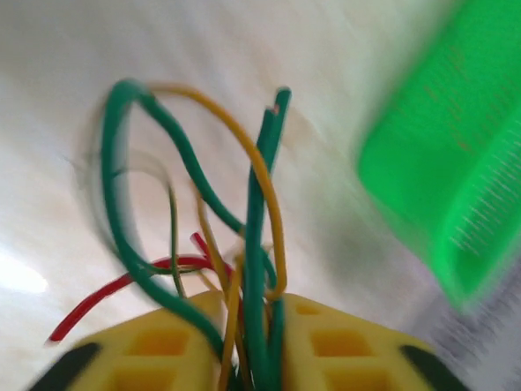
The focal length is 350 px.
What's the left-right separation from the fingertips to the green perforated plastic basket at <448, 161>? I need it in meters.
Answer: Right: 0.116 m
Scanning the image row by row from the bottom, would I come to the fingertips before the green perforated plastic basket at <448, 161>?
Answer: Yes
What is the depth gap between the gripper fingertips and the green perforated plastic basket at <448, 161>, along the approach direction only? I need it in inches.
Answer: Roughly 4.7 in
